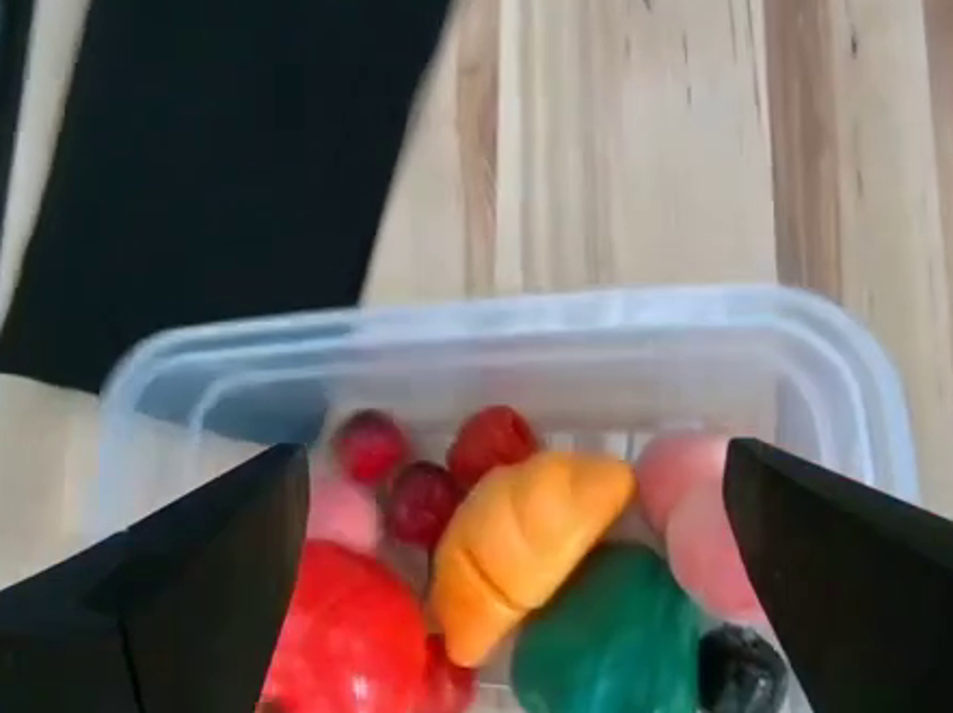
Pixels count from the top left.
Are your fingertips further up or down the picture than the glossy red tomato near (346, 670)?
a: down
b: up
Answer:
b: up
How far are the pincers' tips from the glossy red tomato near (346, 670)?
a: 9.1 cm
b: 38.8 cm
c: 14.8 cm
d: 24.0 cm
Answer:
a: 9.1 cm
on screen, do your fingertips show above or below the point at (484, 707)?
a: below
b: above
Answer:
b: above
